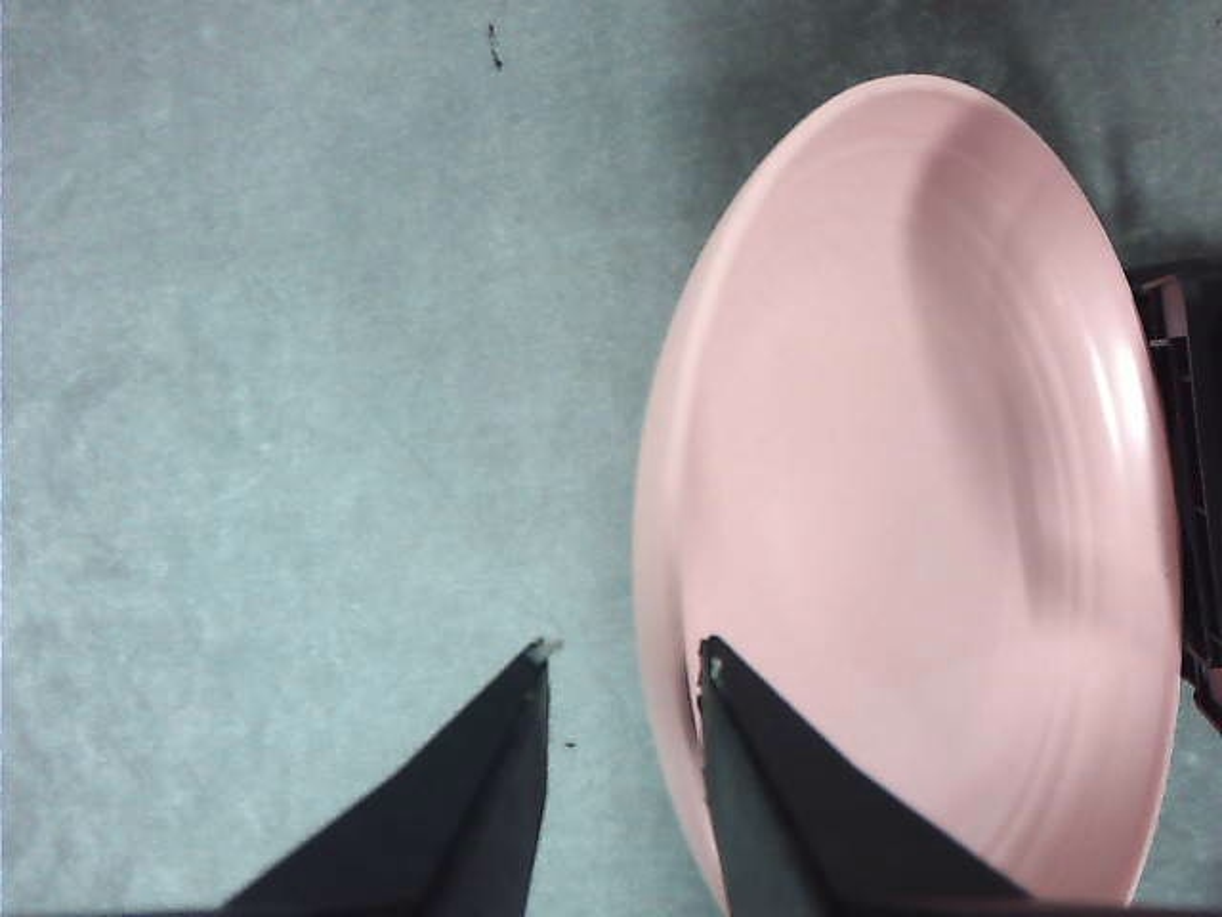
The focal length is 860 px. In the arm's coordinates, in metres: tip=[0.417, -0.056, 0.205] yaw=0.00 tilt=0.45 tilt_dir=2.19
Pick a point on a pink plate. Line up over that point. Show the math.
Pink plate: at (905, 482)
Spot straight below the gripper: (639, 662)
Error right in the picture ~ 0.041 m
Error up in the picture ~ 0.024 m
Picture right, in the arm's axes = (cos(yaw), sin(yaw)) = (cos(0.00), sin(0.00)) = (1.000, 0.000)
Picture up, in the arm's axes = (-sin(yaw), cos(yaw)) = (0.000, 1.000)
Move = error right * picture right + error up * picture up = 0.041 * (1.000, 0.000) + 0.024 * (0.000, 1.000) = (0.041, 0.024) m
Goal = tip + move = (0.417, -0.056) + (0.041, 0.024) = (0.458, -0.032) m
Length of the move = sqrt(0.041**2 + 0.024**2) = 0.048 m
Lined up already (within 0.02 m)? 0.048 >= 0.02, so no
